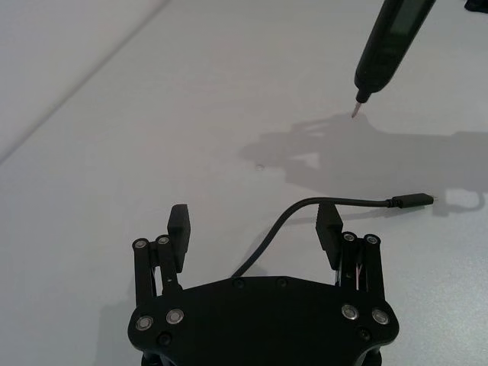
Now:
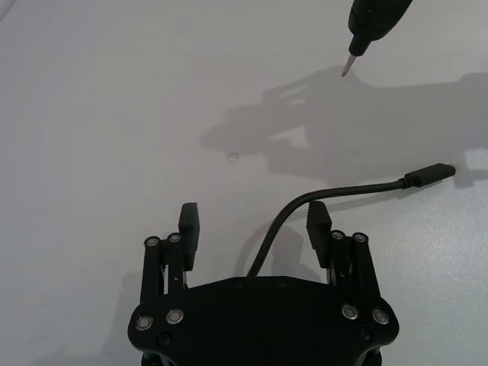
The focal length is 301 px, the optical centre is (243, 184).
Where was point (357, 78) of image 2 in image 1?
[368, 122]
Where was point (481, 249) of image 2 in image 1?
[444, 264]
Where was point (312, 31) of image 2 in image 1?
[339, 84]
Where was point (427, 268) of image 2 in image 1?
[395, 271]
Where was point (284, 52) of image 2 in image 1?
[313, 97]
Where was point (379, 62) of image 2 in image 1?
[389, 112]
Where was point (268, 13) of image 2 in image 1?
[307, 67]
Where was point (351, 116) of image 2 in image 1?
[357, 150]
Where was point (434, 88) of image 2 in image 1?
[431, 138]
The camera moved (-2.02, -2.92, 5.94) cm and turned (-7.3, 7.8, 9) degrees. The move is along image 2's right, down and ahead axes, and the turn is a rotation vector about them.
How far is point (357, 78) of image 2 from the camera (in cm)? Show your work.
Same point in image 1: (368, 122)
Lens distortion: small
Without the rotation = (368, 122) rotated by (7.3, -7.8, -9) degrees = (312, 69)
Disparity in x = 312 - 357 = -45 px
Pixels from centre = 312 - 243 = 69 px
Depth = (focal length × move right - pixels from centre × move ahead) / disparity = (301 × (-2.02) - 69 × 5.94) / (-45) = (-608.02 - 409.86) / (-45) = -1017.88 / (-45) = 22.6 cm
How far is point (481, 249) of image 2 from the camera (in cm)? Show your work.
Same point in image 1: (444, 264)
Lens distortion: small
Without the rotation = (444, 264) rotated by (7.3, -7.8, -9) degrees = (393, 194)
Disparity in x = 393 - 481 = -88 px
Pixels from centre = 393 - 243 = 150 px
Depth = (focal length × move right - pixels from centre × move ahead) / disparity = (301 × (-2.02) - 150 × 5.94) / (-88) = (-608.02 - 891) / (-88) = -1499.02 / (-88) = 17.0 cm
